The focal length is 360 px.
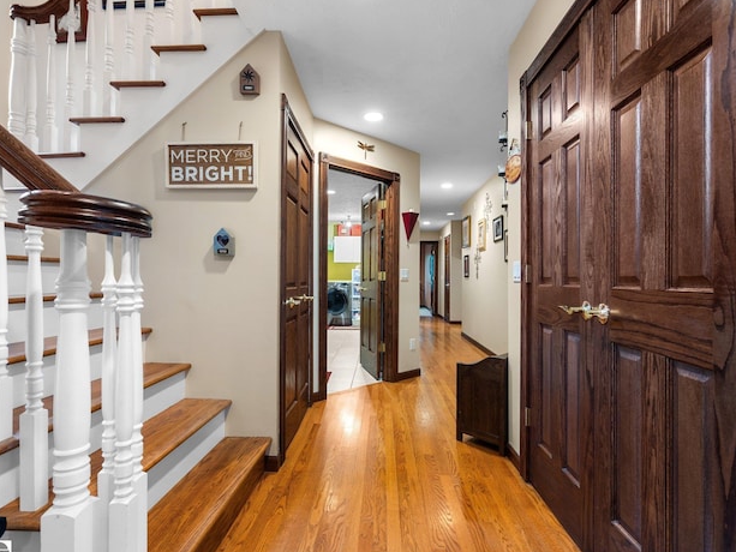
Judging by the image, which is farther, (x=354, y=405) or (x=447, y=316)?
(x=447, y=316)

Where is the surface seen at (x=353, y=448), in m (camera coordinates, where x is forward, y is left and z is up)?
(2.29, 0.09, -1.08)

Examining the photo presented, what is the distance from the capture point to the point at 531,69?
73.0 inches

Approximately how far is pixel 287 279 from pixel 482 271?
4.21 m

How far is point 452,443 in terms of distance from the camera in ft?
7.76

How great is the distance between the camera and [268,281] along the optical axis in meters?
2.01

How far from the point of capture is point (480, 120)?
128 inches

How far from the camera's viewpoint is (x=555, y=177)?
1.63 m

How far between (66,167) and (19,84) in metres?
0.51

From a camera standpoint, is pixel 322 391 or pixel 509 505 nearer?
pixel 509 505

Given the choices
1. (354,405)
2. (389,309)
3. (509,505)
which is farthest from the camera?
(389,309)

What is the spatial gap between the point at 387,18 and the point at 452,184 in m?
3.75

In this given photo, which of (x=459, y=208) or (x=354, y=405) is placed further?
(x=459, y=208)

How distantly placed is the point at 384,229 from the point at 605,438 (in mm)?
2909

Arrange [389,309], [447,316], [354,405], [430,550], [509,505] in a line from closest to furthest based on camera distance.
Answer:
[430,550], [509,505], [354,405], [389,309], [447,316]

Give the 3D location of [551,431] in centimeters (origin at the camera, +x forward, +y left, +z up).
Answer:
(165, -84, -71)

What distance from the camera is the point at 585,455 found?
1.35 meters

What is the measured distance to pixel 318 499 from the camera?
1736 millimetres

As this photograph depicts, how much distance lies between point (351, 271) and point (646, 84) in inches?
345

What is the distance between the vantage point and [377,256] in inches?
158

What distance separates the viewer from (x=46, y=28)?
236 cm

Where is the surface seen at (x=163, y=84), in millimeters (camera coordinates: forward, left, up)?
(2028, 1133, 1064)

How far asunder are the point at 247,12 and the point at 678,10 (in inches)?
74.7
